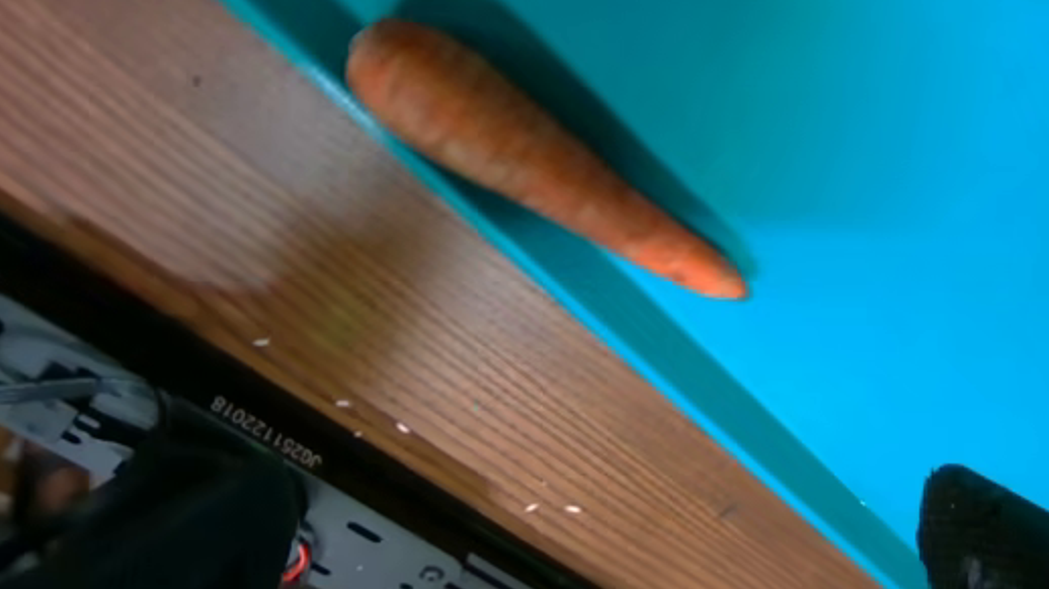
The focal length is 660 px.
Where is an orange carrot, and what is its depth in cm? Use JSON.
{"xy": [426, 83], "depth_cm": 15.7}
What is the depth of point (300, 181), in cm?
20.7
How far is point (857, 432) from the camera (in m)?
0.249
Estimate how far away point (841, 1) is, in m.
0.164
